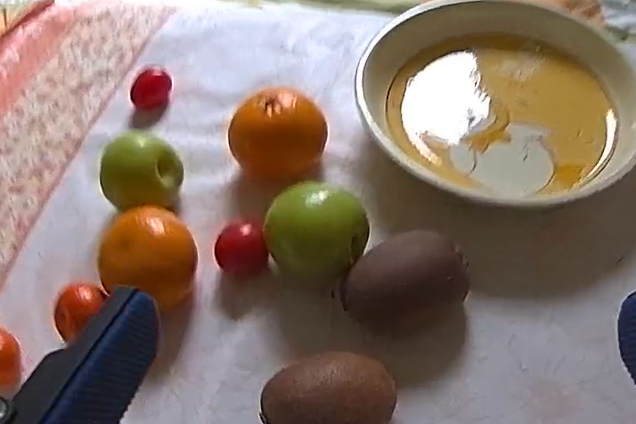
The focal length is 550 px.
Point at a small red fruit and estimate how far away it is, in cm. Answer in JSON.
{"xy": [239, 247], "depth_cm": 28.5}
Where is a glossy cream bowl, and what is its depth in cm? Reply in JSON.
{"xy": [436, 21], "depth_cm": 41.3}
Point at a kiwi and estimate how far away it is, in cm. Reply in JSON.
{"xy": [322, 408], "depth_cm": 20.9}
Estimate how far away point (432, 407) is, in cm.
24.5
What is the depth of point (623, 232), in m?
0.307
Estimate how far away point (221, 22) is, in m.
0.464
